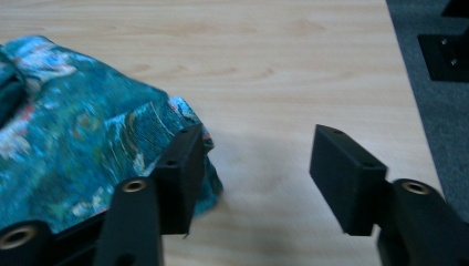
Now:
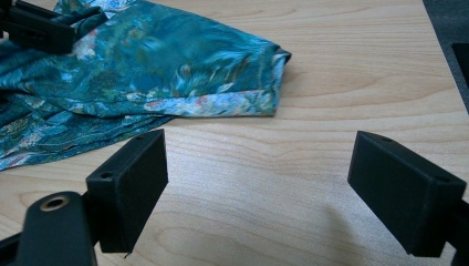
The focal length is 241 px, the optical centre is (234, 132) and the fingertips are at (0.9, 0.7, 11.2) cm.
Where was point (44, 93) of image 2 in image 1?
out of view
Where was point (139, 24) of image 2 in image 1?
[91, 109]
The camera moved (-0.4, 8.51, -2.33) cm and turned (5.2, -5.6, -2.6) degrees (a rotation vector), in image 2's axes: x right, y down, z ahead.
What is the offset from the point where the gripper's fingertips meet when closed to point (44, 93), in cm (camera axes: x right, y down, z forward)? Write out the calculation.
Match in image 1: out of view, so can't triangulate
Estimated depth ≈ 18.4 cm
Right of the camera ≈ -14.6 cm
Down from the camera ≈ -3.1 cm
From the fingertips = (right, down, depth) − fingertips = (-14.6, -3.1, 18.4) − (0.9, 0.7, 11.2) = (-15.5, -3.8, 7.2) cm
Would closing now pinch that exact spot? no
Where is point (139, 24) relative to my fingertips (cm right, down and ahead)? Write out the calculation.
Match in image 1: (91, 109)
Lens distortion: small
Without the rotation = (91, 109) rotated by (-5.2, 5.6, 2.6) degrees = (122, 126)
Shift in y = 126 − 24 = 102 px
Pixels from centre = 126 − 132 = -6 px
Depth = (focal length × move down − pixels from centre × move ahead) ÷ shift = (241 × 8.51 − (-6) × (-2.33)) ÷ 102 = (2050.91 − 13.98) ÷ 102 = 2036.93 ÷ 102 = 20.0 cm
Right of the camera = (x − centre x) × depth ÷ focal length = (139 − 234) × 20.0 ÷ 241 = -7.9 cm
Down from the camera = (y − centre y) × depth ÷ focal length = (24 − 132) × 20.0 ÷ 241 = -9.0 cm
From the fingertips = (right, down, depth) − fingertips = (-7.9, -9.0, 20.0) − (0.9, 0.7, 11.2) = (-8.8, -9.7, 8.8) cm
Would closing now pinch that exact spot? no
